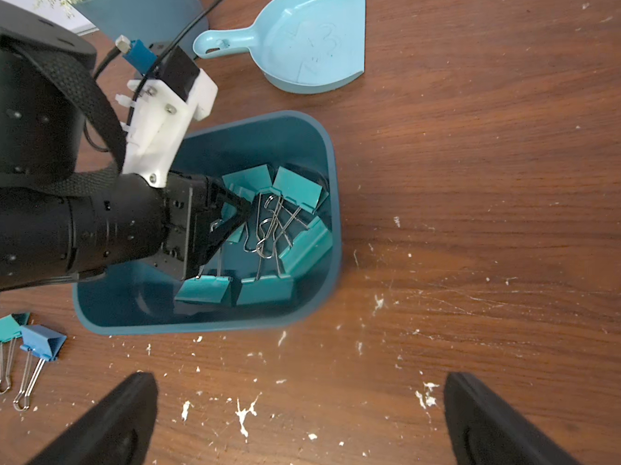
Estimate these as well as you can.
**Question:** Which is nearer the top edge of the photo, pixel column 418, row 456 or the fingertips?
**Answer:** The fingertips are nearer the top of the photo than pixel column 418, row 456.

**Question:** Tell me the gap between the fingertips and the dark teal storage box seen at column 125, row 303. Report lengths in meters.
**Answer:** About 0.277m from the dark teal storage box seen at column 125, row 303.

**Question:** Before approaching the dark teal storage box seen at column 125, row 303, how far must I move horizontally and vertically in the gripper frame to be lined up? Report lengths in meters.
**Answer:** Aligning the claw with the dark teal storage box seen at column 125, row 303 in the tool frame takes 0.161m to the left and 0.132m down.

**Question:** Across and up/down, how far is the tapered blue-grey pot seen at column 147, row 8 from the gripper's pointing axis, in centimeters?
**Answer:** To line the gripper up with the tapered blue-grey pot seen at column 147, row 8 in its own frame, it should move 15.6cm to the left and 12.4cm up.

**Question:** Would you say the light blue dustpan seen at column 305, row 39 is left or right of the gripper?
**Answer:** Right, no doubt.

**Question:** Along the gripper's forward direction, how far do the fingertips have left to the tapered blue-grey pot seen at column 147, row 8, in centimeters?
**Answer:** 34.9cm forward.

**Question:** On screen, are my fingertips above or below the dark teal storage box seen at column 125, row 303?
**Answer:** In the photo, the fingertips are below the dark teal storage box seen at column 125, row 303.

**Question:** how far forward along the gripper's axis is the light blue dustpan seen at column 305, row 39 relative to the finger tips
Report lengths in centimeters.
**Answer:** Roughly 36.3cm.

